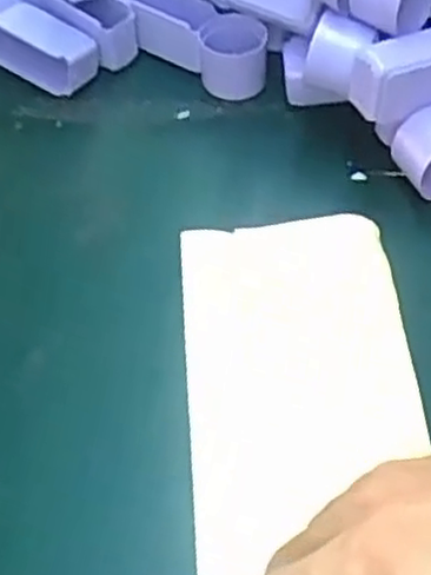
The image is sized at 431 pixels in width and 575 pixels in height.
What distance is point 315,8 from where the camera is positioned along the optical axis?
476mm

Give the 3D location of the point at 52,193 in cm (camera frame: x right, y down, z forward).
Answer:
(-8.7, -4.9, 46.6)

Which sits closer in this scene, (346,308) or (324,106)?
(346,308)

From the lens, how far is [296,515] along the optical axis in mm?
340

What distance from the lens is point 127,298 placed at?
16.50 inches

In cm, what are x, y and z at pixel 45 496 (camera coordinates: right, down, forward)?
(-7.4, 9.0, 35.6)

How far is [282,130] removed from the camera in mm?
498

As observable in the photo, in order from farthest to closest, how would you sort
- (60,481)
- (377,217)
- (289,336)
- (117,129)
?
(117,129)
(377,217)
(289,336)
(60,481)

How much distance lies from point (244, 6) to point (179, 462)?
273 mm

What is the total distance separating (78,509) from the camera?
1.163 ft

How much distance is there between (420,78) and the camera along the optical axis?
1.403 feet

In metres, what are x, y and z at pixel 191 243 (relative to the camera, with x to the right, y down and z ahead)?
(-0.012, -0.022, 0.440)

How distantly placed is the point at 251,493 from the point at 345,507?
8.2 cm

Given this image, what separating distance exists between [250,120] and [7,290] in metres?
0.177

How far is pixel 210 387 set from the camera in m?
0.387

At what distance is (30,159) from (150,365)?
0.513 ft

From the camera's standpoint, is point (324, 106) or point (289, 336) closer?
point (289, 336)

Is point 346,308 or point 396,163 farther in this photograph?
point 396,163

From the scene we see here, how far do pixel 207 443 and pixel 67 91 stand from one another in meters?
0.242

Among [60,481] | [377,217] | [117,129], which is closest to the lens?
[60,481]

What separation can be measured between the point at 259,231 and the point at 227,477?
0.142 metres

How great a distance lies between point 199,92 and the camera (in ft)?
1.691

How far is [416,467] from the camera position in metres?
0.284
